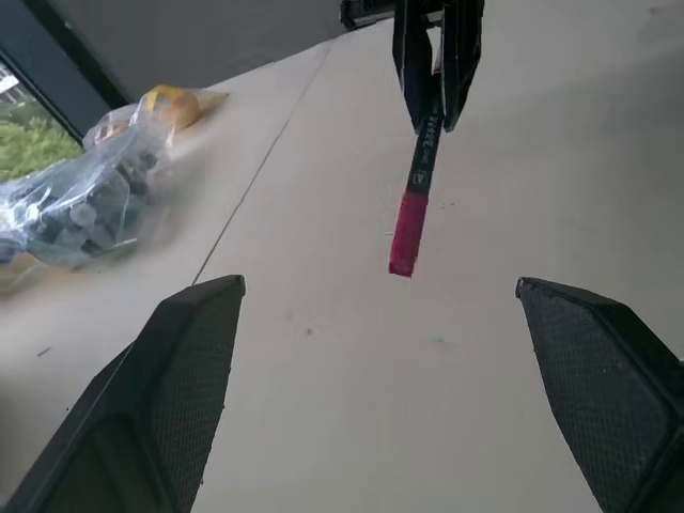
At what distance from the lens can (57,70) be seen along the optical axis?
810 mm

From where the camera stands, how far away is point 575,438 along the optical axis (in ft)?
0.255

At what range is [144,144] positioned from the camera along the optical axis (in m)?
0.450

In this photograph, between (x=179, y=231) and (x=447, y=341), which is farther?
(x=179, y=231)

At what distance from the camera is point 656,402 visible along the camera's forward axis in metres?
0.059

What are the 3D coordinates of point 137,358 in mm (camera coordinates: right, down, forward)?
(-31, 15, 64)

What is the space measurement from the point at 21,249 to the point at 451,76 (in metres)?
0.389

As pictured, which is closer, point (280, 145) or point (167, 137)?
point (280, 145)

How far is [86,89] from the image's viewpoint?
82.2 centimetres

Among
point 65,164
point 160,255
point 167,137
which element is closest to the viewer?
point 160,255

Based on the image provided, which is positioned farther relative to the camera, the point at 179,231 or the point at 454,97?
the point at 179,231

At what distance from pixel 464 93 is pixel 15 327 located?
42.1 centimetres

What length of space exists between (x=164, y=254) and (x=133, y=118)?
0.294 m

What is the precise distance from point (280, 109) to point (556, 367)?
45.9cm

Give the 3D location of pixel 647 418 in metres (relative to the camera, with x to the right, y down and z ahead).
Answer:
(0.044, 0.023, 0.060)

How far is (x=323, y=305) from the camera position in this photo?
0.777ft

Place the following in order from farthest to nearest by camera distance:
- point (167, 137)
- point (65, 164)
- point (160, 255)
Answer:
point (167, 137) → point (65, 164) → point (160, 255)

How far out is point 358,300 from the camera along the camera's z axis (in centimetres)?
22.9

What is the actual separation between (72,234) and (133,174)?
0.282 feet

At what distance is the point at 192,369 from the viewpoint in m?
0.071

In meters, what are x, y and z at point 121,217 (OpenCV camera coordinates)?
(-0.199, -0.036, 0.377)

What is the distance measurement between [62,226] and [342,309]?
278 millimetres

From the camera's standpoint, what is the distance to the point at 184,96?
56.3 cm
